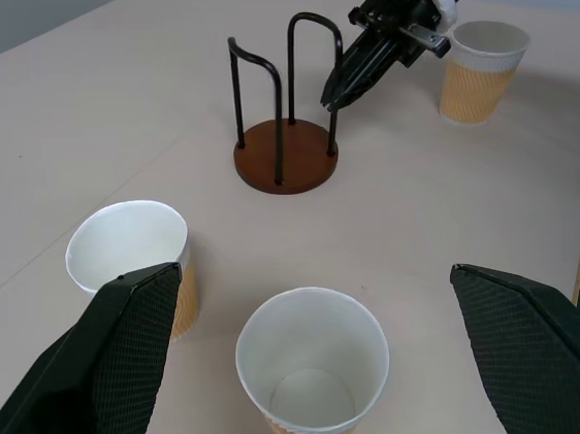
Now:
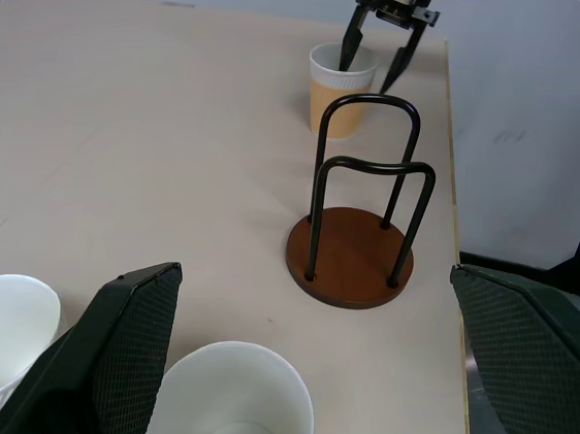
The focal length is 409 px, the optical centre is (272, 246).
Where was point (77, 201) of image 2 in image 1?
[209, 153]
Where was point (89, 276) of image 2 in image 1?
[209, 219]
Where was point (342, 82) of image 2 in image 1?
[483, 64]
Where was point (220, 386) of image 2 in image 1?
[305, 328]
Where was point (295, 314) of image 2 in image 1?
[388, 287]
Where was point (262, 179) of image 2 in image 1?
[380, 155]
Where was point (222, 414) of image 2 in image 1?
[302, 356]
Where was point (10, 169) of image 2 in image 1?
[159, 119]
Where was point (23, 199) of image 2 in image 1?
[165, 146]
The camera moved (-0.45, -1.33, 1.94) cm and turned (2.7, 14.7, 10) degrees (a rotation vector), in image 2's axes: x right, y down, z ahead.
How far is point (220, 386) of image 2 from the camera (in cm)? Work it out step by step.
Same point in image 1: (305, 328)
Lens distortion: small
Without the rotation = (305, 328) rotated by (-2.7, -14.7, -10) degrees = (215, 351)
Shift in y = 351 - 386 = -35 px
Pixels from centre = 351 - 246 = 105 px
Depth = (focal length × move down - pixels from centre × move ahead) / shift = (409 × (-1.33) - 105 × 1.94) / (-35) = (-543.97 - 203.7) / (-35) = -747.67 / (-35) = 21.4 cm
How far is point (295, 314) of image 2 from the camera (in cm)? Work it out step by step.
Same point in image 1: (388, 287)
Lens distortion: small
Without the rotation = (388, 287) rotated by (-2.7, -14.7, -10) degrees = (288, 293)
Shift in y = 293 - 314 = -21 px
Pixels from centre = 293 - 246 = 47 px
Depth = (focal length × move down - pixels from centre × move ahead) / shift = (409 × (-1.33) - 47 × 1.94) / (-21) = (-543.97 - 91.18) / (-21) = -635.15 / (-21) = 30.2 cm
